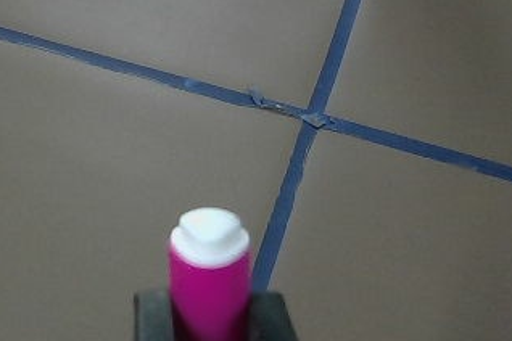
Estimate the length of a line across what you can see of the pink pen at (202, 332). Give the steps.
Actual size ≈ 1.4 cm
Opposite edges: (176, 332), (245, 332)
Size in pixels = 245 − 176 = 69 px
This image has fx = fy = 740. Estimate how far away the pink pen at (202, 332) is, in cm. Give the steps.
Depth = focal length × actual size / size in pixels = 740 × 1.4 / 69 = 15.0 cm
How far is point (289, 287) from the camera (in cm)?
37.9
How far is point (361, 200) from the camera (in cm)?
40.8
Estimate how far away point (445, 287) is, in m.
0.375
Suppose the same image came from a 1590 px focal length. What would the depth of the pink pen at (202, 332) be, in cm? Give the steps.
Depth = focal length × actual size / size in pixels = 1590 × 1.4 / 69 = 32.3 cm
